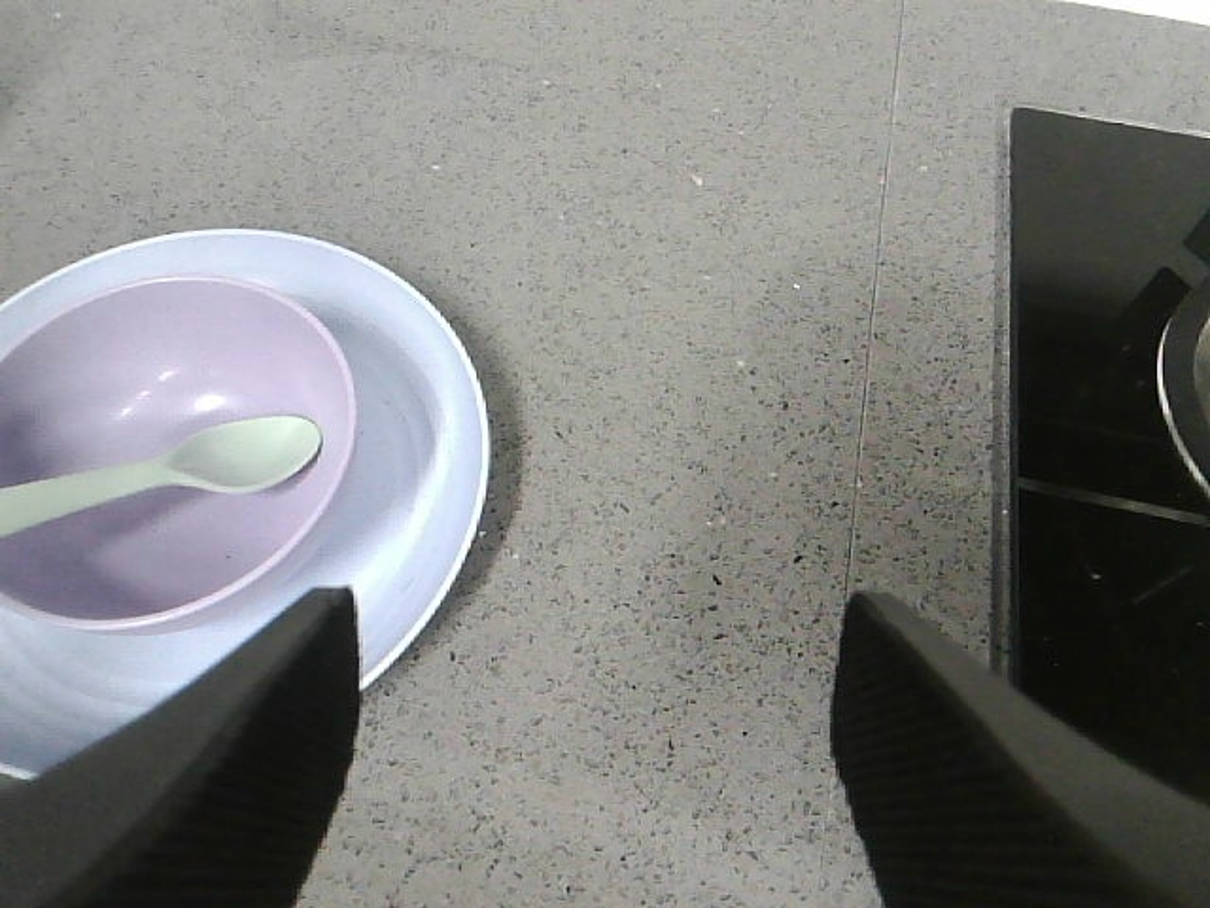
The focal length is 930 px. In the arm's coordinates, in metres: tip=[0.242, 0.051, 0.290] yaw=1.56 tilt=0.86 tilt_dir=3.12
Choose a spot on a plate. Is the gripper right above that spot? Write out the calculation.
Plate: at (392, 538)
Spot straight below the gripper: (587, 818)
Offset right in the image ≈ -0.073 m
Offset up in the image ≈ 0.094 m
Image right, in the arm's axes = (cos(yaw), sin(yaw)) = (cos(1.56), sin(1.56)) = (0.011, 1.000)
Image up, in the arm's axes = (-sin(yaw), cos(yaw)) = (-1.000, 0.011)
Move = offset right * image right + offset up * image up = -0.073 * (0.011, 1.000) + 0.094 * (-1.000, 0.011) = (-0.095, -0.072) m
New position = tip + move = (0.242, 0.051) + (-0.095, -0.072) = (0.147, -0.021) m
Distance to move = sqrt((-0.095)^2 + (-0.072)^2) = 0.119 m
Lined up (within 0.02 m)? 0.119 >= 0.02, so no
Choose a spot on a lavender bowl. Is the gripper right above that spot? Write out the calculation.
Lavender bowl: at (157, 360)
Spot straight below the gripper: (587, 818)
Offset right in the image ≈ -0.170 m
Offset up in the image ≈ 0.162 m
Image right, in the arm's axes = (cos(yaw), sin(yaw)) = (cos(1.56), sin(1.56)) = (0.011, 1.000)
Image up, in the arm's axes = (-sin(yaw), cos(yaw)) = (-1.000, 0.011)
Move = offset right * image right + offset up * image up = -0.170 * (0.011, 1.000) + 0.162 * (-1.000, 0.011) = (-0.164, -0.168) m
New position = tip + move = (0.242, 0.051) + (-0.164, -0.168) = (0.078, -0.117) m
Distance to move = sqrt((-0.164)^2 + (-0.168)^2) = 0.235 m
Lined up (within 0.02 m)? 0.235 >= 0.02, so no
